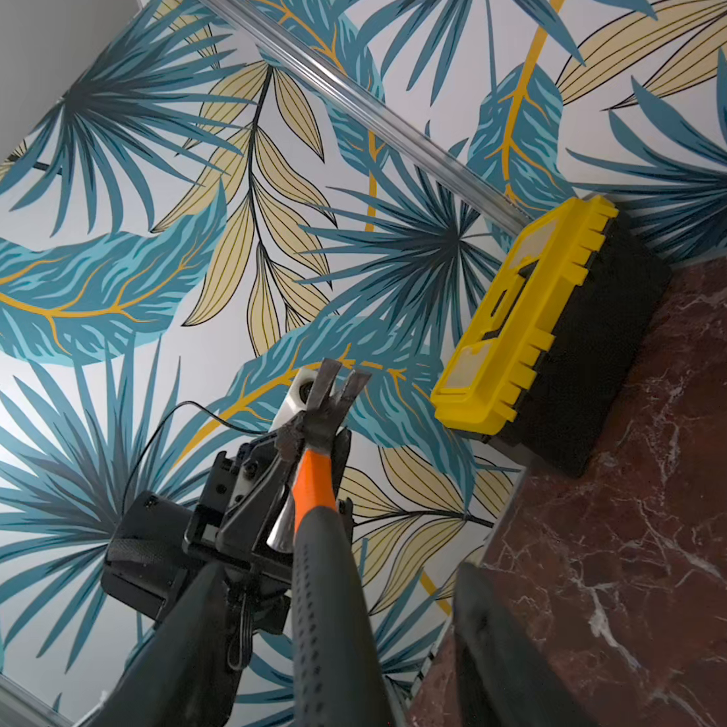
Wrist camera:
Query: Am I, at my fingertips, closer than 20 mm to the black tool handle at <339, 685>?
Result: no
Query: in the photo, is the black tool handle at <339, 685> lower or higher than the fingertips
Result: lower
